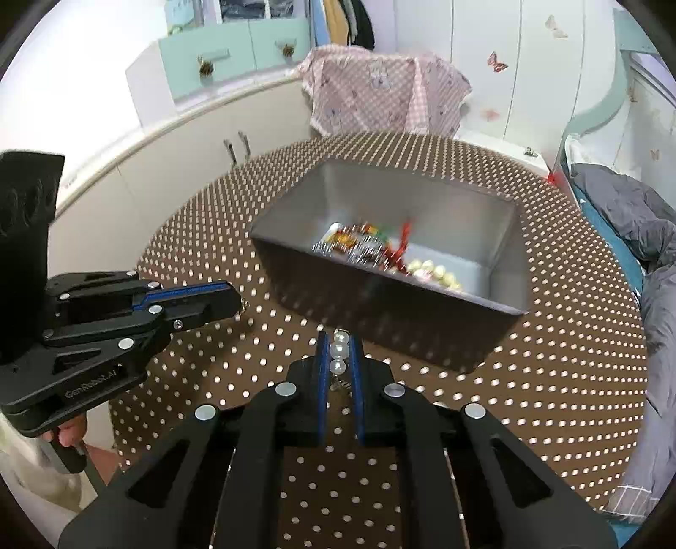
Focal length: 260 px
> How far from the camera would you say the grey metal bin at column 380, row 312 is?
~129 mm
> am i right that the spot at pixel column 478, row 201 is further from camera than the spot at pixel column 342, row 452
Yes
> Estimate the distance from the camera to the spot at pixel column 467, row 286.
~175 mm
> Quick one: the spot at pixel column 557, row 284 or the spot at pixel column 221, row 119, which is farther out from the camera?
The spot at pixel column 221, row 119
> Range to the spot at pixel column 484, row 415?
~61 mm
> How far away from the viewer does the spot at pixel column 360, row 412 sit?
~73 mm
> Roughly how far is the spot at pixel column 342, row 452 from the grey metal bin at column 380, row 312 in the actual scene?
~79 mm
